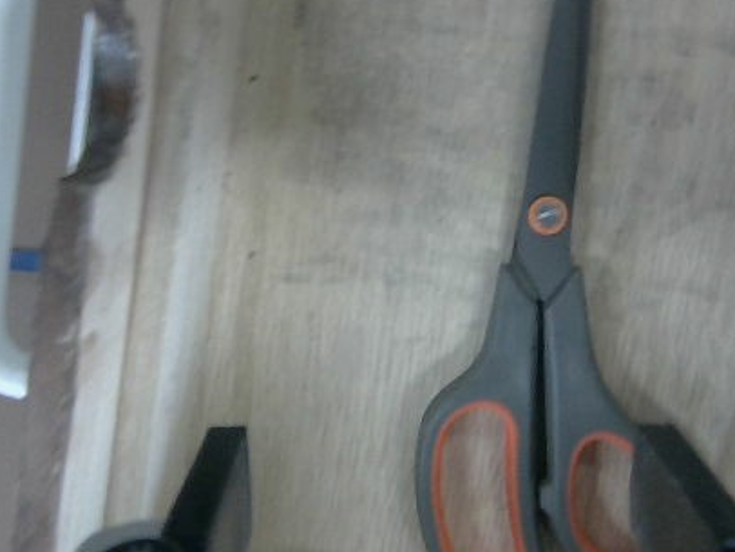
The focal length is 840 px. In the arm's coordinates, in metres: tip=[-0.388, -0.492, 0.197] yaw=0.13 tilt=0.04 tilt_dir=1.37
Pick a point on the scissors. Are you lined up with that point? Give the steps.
Scissors: at (515, 428)
Where the gripper would land: (413, 409)
Offset right in the picture ~ 0.025 m
Offset up in the picture ~ 0.000 m
Picture right, in the arm's axes = (cos(yaw), sin(yaw)) = (cos(0.13), sin(0.13)) = (0.992, 0.130)
Picture up, in the arm's axes = (-sin(yaw), cos(yaw)) = (-0.130, 0.992)
Move = offset right * picture right + offset up * picture up = 0.025 * (0.992, 0.130) + 0.000 * (-0.130, 0.992) = (0.025, 0.003) m
Goal = tip + move = (-0.388, -0.492) + (0.025, 0.003) = (-0.363, -0.489) m
Distance to move = sqrt(0.025**2 + 0.003**2) = 0.025 m
Lined up (within 0.02 m)? 0.025 >= 0.02, so no
